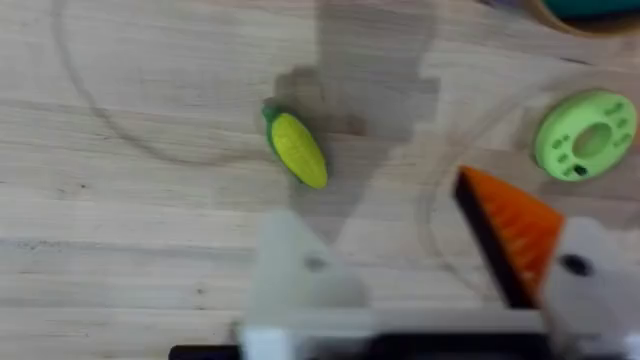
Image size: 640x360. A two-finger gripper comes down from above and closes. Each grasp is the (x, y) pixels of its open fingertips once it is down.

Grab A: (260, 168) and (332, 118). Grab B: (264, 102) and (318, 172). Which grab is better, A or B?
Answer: A

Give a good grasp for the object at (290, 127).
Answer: [[272, 162], [321, 127]]

